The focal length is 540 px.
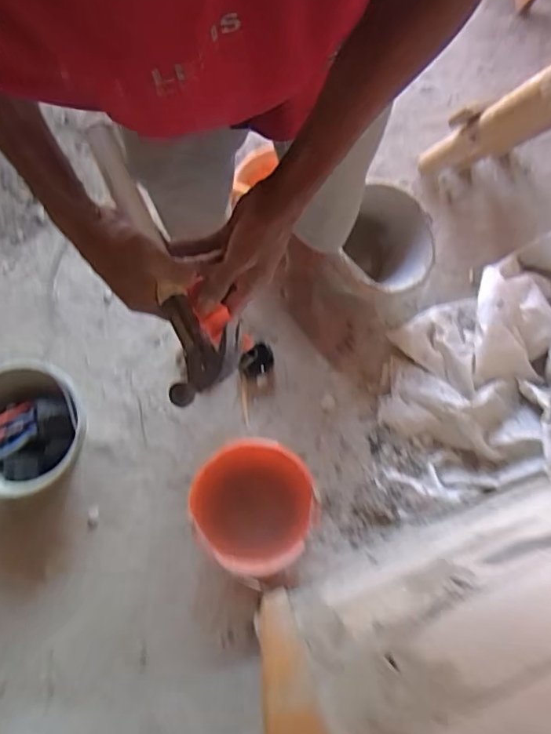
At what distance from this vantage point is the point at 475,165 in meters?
1.487

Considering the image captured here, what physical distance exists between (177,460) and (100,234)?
32.78 inches

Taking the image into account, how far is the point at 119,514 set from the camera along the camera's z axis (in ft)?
3.908

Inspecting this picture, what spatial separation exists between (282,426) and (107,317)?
19.74 inches

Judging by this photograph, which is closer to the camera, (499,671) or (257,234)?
(499,671)

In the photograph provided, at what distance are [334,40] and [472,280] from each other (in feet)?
3.884

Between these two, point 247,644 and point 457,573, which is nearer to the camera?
point 457,573

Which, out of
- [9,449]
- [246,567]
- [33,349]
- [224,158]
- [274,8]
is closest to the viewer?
[274,8]

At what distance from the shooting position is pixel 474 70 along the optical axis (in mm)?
1610

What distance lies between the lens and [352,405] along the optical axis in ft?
4.213

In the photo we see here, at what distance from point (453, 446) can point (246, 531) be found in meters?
0.524

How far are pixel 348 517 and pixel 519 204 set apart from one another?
962 mm

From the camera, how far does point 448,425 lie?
1.264m

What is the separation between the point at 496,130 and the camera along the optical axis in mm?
1249

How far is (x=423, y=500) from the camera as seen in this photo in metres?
1.206

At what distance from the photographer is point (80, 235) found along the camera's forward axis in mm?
483

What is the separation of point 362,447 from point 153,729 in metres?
0.715

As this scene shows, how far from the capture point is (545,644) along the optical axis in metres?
0.388

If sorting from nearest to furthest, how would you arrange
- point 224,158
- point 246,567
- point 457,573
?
point 457,573
point 224,158
point 246,567

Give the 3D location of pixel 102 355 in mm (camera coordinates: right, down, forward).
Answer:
(-414, -28, 1297)

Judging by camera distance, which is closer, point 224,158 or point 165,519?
point 224,158

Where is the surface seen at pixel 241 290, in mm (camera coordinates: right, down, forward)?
(-35, -78, 551)

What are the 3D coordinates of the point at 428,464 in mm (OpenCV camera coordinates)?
(348, 222, 1236)
